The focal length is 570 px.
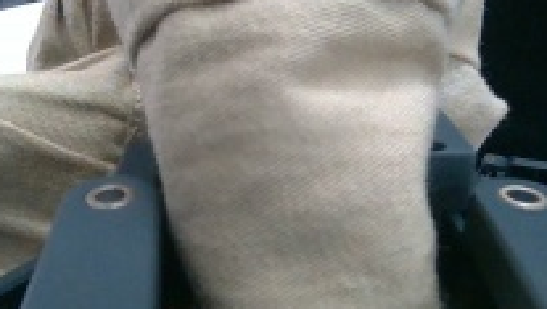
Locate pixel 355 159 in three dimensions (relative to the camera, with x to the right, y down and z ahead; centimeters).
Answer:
(1.0, 0.1, 7.2)

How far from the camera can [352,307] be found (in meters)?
0.07

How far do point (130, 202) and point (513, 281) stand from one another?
51mm

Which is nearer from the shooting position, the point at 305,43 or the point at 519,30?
the point at 305,43

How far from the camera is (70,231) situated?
0.07 m

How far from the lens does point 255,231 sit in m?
0.07

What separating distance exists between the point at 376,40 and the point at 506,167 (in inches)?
14.55

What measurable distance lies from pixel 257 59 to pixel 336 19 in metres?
0.01

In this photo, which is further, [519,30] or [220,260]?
[519,30]

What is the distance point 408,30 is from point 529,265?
0.109 ft

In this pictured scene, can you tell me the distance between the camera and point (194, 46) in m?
0.07

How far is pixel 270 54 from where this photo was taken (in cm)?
7.3

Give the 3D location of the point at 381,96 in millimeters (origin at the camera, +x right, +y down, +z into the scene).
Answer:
(14, -8, 76)

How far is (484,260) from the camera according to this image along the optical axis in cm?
7.8

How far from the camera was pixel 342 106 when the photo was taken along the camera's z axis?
7.3cm

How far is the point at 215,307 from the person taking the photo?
2.93 inches

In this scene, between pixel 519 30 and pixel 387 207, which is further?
pixel 519 30

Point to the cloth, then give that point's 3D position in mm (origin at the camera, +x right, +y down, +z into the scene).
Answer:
(294, 194), at (3, 5, 72)
